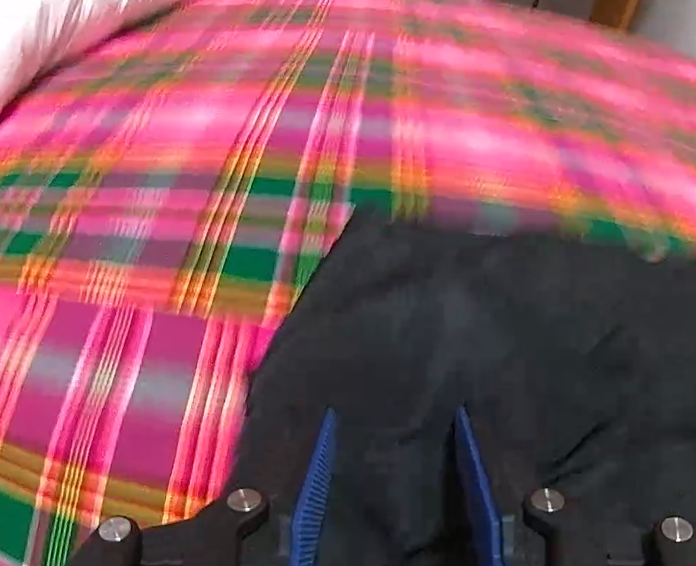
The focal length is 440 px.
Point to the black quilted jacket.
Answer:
(614, 354)

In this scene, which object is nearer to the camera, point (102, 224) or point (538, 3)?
point (102, 224)

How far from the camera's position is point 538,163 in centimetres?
37.7

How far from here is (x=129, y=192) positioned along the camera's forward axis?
1.020 feet

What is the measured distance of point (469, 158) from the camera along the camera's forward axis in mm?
368

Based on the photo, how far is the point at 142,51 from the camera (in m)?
0.529

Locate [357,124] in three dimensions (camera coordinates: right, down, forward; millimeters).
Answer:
(7, -147, 390)

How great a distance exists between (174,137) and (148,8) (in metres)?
0.484

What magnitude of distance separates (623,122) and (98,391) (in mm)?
643

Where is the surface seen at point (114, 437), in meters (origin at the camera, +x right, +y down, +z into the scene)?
(-0.121, 0.076, 0.191)

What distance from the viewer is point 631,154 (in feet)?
1.384

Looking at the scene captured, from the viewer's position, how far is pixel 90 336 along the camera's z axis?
229 mm

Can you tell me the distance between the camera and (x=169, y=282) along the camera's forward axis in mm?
258

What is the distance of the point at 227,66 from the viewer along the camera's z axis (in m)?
0.478

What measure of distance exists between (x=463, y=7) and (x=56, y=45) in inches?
31.05

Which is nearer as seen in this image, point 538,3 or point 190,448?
point 190,448

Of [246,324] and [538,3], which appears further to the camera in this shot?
[538,3]

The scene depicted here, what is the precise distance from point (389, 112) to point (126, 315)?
30.7cm
